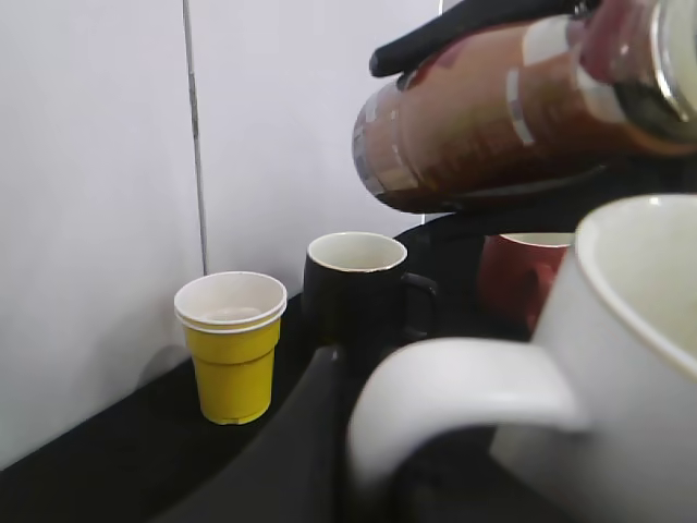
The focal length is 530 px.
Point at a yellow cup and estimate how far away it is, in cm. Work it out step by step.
Position in the image: (229, 311)
Endpoints: (223, 272), (260, 415)
Size in the image = √((260 - 223)² + (415 - 272)²) = 148 px
Real size ≈ 10.4 cm
Distance from the camera = focal length · real size / size in the image = 530 · 10.4 / 148 = 37.2 cm
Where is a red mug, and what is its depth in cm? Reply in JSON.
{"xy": [518, 266], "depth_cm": 48.1}
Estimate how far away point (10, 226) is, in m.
0.304
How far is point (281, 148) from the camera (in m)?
0.482
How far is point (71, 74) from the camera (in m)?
0.315
